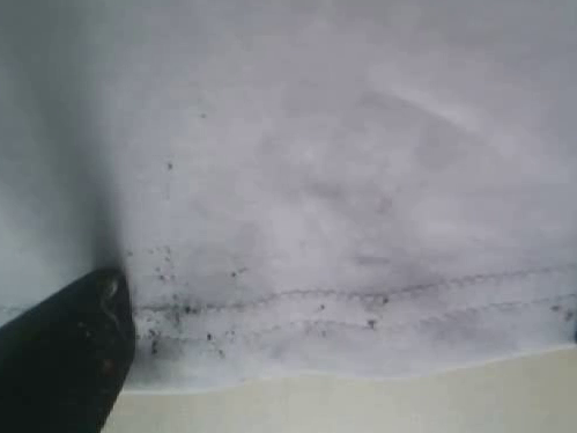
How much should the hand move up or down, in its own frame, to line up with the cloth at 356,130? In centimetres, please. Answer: up by 3.8 centimetres
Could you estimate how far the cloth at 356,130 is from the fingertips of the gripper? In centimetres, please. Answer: roughly 3.9 centimetres
